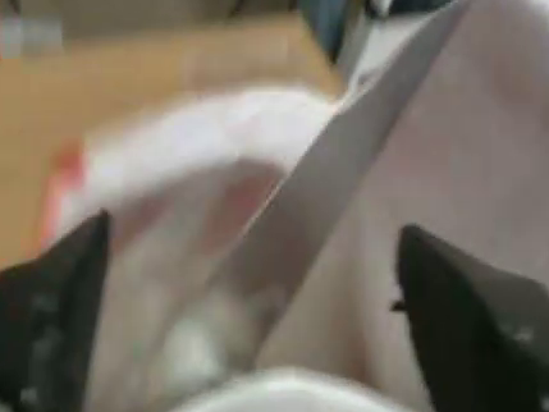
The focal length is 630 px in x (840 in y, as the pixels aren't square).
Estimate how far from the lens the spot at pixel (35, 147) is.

21.3 inches

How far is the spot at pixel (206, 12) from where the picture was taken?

79.7 inches

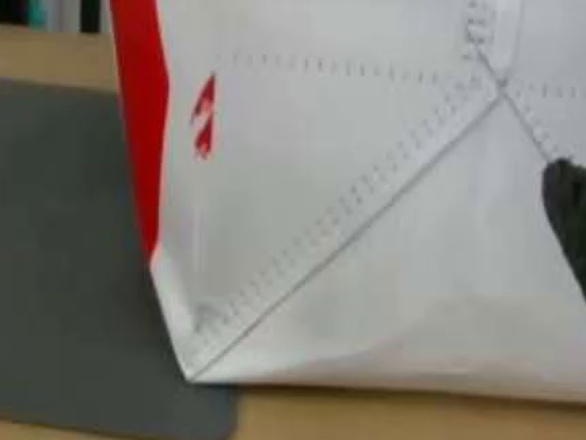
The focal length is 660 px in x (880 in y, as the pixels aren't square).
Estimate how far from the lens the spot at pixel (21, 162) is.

16.5 inches

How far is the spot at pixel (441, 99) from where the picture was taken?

9.0 inches

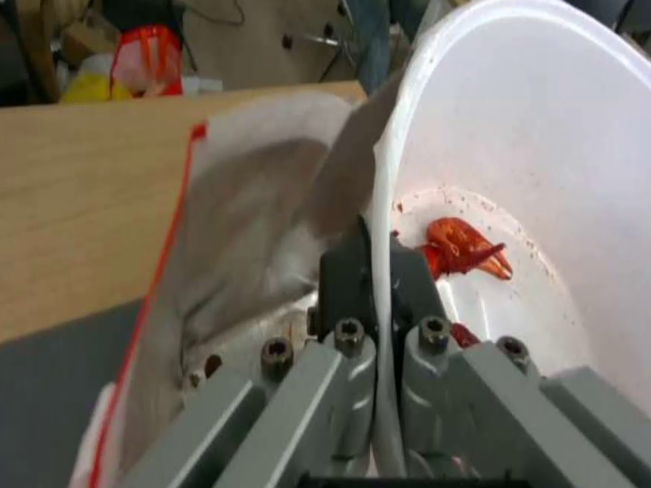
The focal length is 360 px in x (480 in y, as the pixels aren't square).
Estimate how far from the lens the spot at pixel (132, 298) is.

16.4 inches

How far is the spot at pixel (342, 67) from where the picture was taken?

83.1 inches

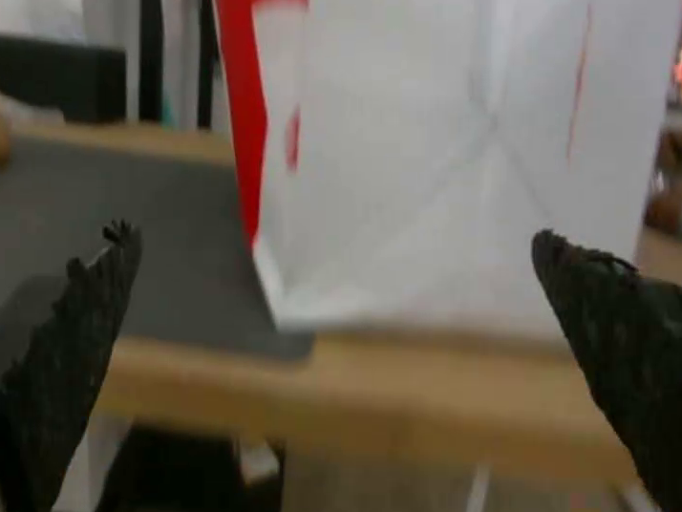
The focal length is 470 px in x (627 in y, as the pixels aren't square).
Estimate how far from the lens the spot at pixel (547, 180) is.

9.7 inches

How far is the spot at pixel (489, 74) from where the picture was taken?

9.2 inches

